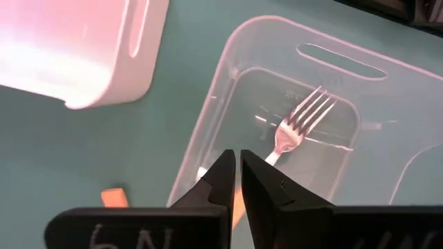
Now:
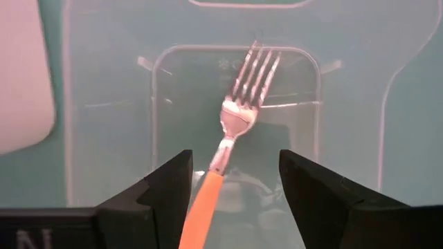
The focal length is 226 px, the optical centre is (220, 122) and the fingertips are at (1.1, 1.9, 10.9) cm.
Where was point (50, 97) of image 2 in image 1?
[153, 67]
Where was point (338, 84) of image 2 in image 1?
[371, 141]
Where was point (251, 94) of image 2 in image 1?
[303, 124]
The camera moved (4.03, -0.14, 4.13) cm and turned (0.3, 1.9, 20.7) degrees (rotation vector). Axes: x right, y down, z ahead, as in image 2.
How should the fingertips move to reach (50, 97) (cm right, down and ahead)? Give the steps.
Same point in image 1: (153, 67)
Lens distortion: small
Without the rotation = (153, 67) rotated by (-0.3, -1.9, -20.7) degrees = (130, 96)
Parallax in x = 130 - 50 = 80 px
Pixels from centre = 130 - 220 = -90 px
Depth = (focal length * move right - pixels from centre * move ahead) / parallax = (226 * 4.03 - (-90) * 4.13) / 80 = (910.78 - (-371.7)) / 80 = 1282.48 / 80 = 16.0 cm
Right of the camera ≈ -12.2 cm
Down from the camera ≈ -1.8 cm
Offset = (right, down, depth) - fingertips = (-12.2, -1.8, 16.0) - (1.1, 1.9, 10.9) = (-13.3, -3.7, 5.1) cm
Between the fingers? no
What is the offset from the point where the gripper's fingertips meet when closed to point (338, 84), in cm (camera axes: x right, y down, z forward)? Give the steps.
Same point in image 1: (371, 141)
Lens distortion: small
Without the rotation = (371, 141) rotated by (-0.3, -1.9, -20.7) degrees = (358, 90)
Parallax in x = 358 - 338 = 20 px
Pixels from centre = 358 - 220 = 138 px
Depth = (focal length * move right - pixels from centre * move ahead) / parallax = (226 * 4.03 - 138 * 4.13) / 20 = (910.78 - 569.94) / 20 = 340.84 / 20 = 17.0 cm
Right of the camera = (x - centre x) * depth / focal length = (338 - 220) * 17.0 / 226 = 8.9 cm
Down from the camera = (y - centre y) * depth / focal length = (84 - 122) * 17.0 / 226 = -2.9 cm
Offset = (right, down, depth) - fingertips = (8.9, -2.9, 17.0) - (1.1, 1.9, 10.9) = (7.8, -4.8, 6.1) cm
Between the fingers? no
